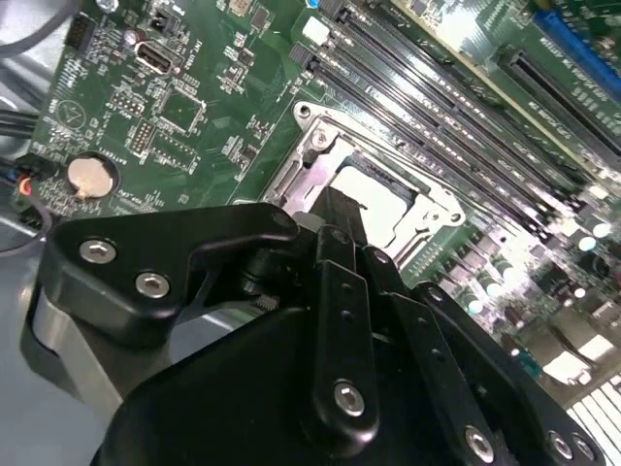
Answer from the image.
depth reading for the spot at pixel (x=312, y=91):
16.9 centimeters.
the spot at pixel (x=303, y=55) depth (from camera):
14.6 centimeters.
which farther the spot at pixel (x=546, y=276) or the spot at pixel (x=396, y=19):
The spot at pixel (x=546, y=276).
